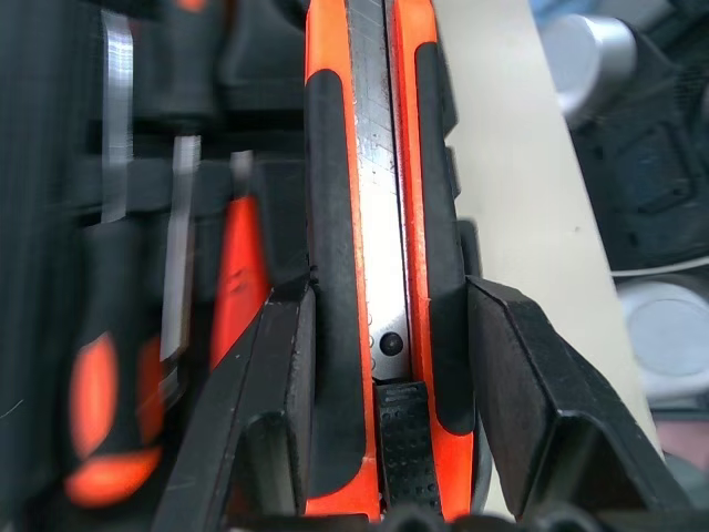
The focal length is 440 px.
How far does the spot at (x=36, y=330) lie from the point of view of this shot?
a. 0.072 m b. 0.040 m c. 0.022 m d. 0.128 m
d
How far away from the viewer does the black-and-orange utility knife at (x=383, y=222) sit?
a. 0.372 m b. 0.203 m c. 0.110 m
c
The pale tabletop at (x=521, y=187) and the spot at (x=17, y=54): which is further from the camera?
a. the spot at (x=17, y=54) b. the pale tabletop at (x=521, y=187)
b
Of the black moulded tool case at (x=259, y=67) and the bare metal blade channel at (x=372, y=165), which lies nearer to the camera?
a. the bare metal blade channel b. the black moulded tool case
a
